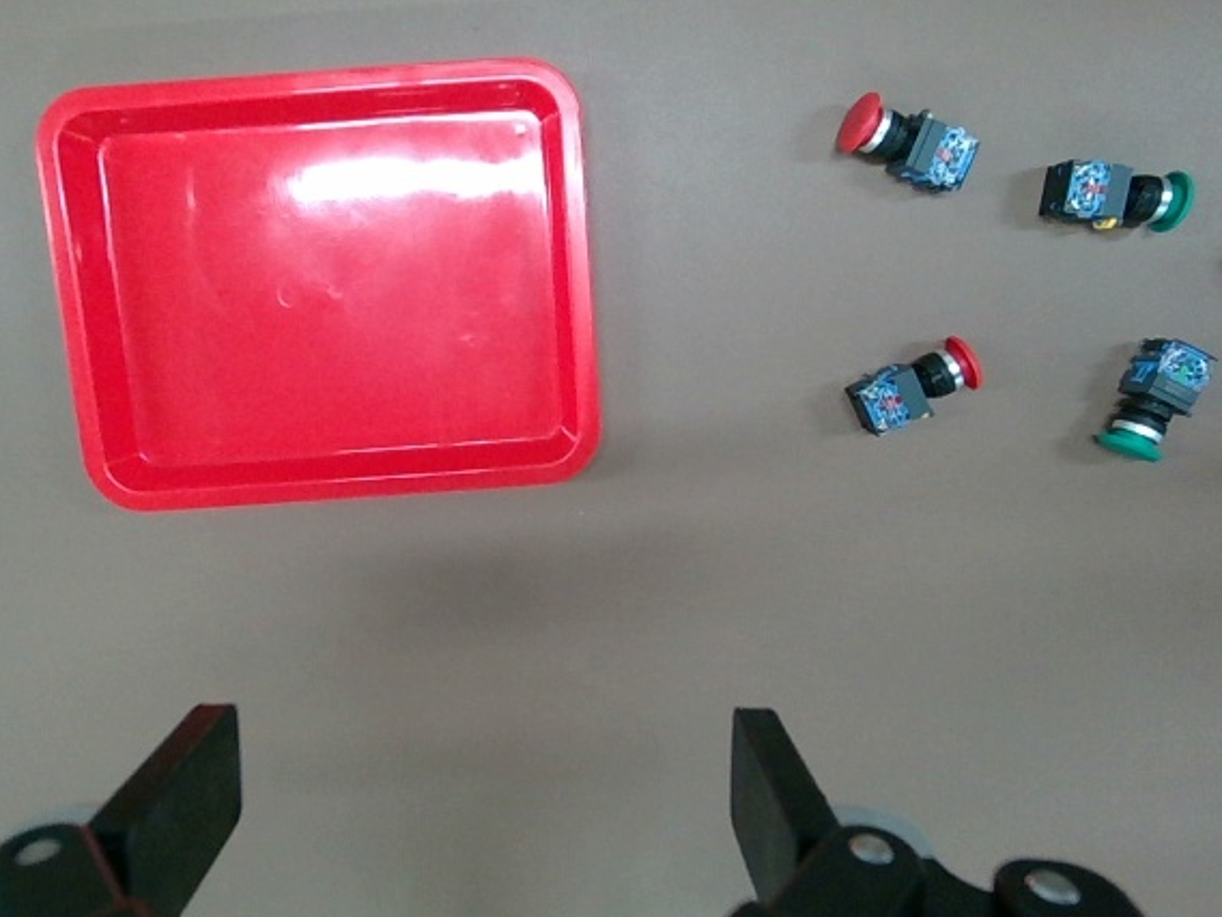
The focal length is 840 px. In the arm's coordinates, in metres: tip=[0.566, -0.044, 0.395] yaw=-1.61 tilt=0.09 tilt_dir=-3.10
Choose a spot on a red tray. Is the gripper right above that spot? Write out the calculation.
Red tray: at (325, 272)
Spot straight below the gripper: (520, 396)
Offset right in the picture ≈ -0.124 m
Offset up in the picture ≈ 0.084 m
Picture right, in the arm's axes = (cos(yaw), sin(yaw)) = (cos(-1.61), sin(-1.61)) = (-0.039, -0.999)
Picture up, in the arm's axes = (-sin(yaw), cos(yaw)) = (0.999, -0.039)
Move = offset right · picture right + offset up · picture up = -0.124 · (-0.039, -0.999) + 0.084 · (0.999, -0.039) = (0.089, 0.121) m
Target = tip + move = (0.566, -0.044) + (0.089, 0.121) = (0.655, 0.077) m
Distance to move = √(0.089² + 0.121²) = 0.150 m
Lined up (within 0.02 m)? 0.150 ≥ 0.02, so no
